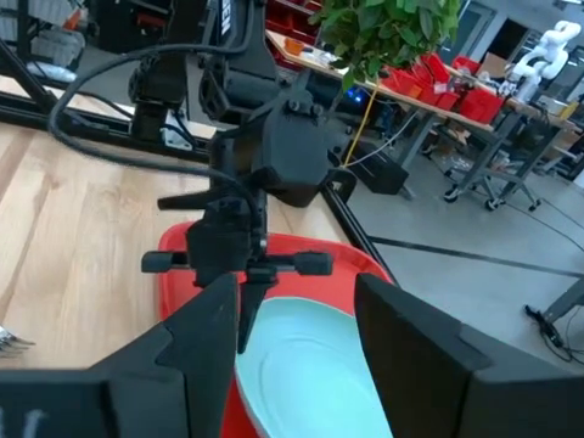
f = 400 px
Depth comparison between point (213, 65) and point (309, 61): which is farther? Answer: point (309, 61)
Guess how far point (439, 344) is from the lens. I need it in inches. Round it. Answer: approx. 3 inches
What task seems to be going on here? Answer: Robot arms seem to be handling dishes at a wooden table, perhaps putting a plate in a red container or taking it out.
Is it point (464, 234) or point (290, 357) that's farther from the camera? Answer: point (464, 234)
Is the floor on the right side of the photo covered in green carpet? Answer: No, it's bare and grey.
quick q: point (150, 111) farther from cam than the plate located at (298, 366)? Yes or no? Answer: yes
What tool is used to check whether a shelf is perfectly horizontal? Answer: A spirit level
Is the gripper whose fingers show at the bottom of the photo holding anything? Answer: Its fingers are open around part of the light blue plate, and it doesn't seem to be gripping anything.
